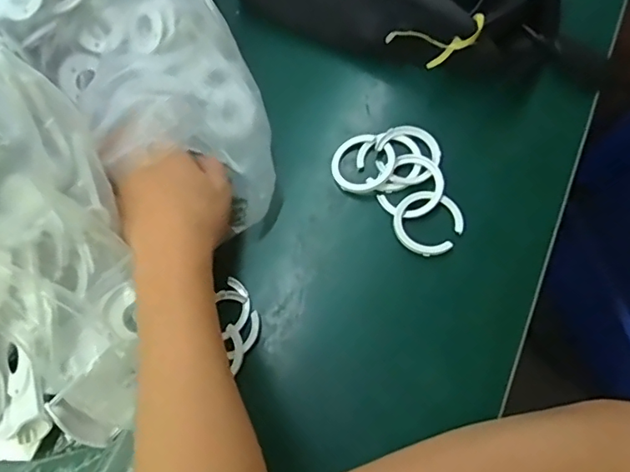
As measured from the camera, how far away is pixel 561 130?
17.08 inches

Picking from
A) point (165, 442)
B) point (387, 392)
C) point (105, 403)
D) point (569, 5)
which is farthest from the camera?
point (569, 5)

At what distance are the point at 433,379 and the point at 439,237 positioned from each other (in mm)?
104

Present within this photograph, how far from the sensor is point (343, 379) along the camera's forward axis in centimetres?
38.4

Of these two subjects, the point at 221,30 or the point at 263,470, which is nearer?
the point at 263,470

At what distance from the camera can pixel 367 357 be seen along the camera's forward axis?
0.385 metres

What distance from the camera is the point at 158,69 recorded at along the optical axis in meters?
0.429

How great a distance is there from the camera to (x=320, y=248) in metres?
0.414

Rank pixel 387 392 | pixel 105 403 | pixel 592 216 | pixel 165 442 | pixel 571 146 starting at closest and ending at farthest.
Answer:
pixel 165 442, pixel 105 403, pixel 387 392, pixel 571 146, pixel 592 216

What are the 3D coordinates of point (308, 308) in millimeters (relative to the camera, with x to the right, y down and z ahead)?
(-5, 55, 397)

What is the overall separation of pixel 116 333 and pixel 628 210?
4.235 feet

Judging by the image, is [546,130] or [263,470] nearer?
[263,470]

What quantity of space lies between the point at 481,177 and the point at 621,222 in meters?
1.065

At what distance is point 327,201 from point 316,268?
0.060 m

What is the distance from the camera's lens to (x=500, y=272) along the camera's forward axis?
393mm

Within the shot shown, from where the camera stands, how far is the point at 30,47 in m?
0.445

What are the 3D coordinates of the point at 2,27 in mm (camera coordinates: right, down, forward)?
(-262, -175, 432)

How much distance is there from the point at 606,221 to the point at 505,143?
1038 millimetres

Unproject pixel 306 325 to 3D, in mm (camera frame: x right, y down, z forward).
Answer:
(-6, 67, 393)

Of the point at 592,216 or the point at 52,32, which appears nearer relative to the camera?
the point at 52,32

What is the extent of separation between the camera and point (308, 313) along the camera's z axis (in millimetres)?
396

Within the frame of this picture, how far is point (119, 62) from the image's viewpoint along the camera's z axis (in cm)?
43.1

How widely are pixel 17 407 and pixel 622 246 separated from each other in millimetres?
1347
